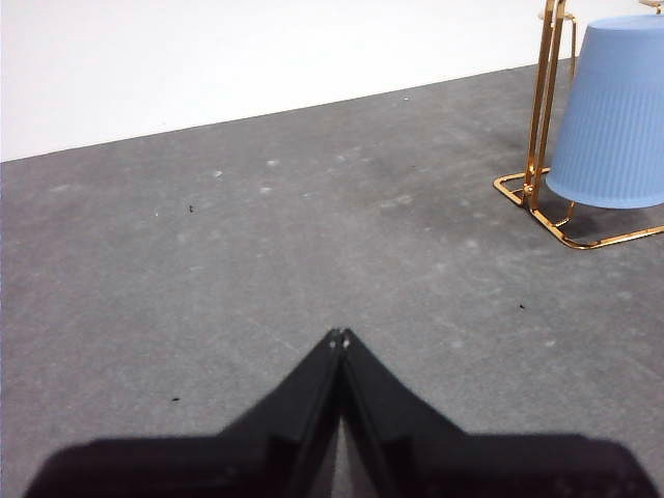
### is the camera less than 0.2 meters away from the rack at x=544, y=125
no

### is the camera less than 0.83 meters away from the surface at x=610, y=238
yes

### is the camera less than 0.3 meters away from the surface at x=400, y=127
no

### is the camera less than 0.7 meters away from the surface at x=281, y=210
yes

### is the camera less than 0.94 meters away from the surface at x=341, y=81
yes

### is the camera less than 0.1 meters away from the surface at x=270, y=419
yes

